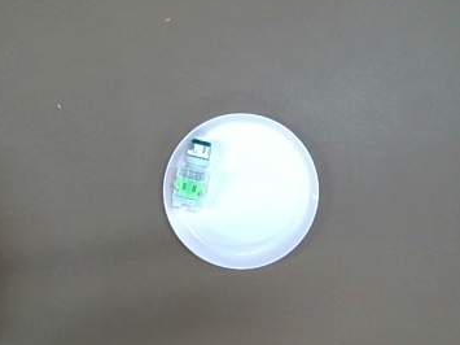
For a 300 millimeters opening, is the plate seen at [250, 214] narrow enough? yes
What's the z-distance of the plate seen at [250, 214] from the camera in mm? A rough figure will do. around 609 millimeters
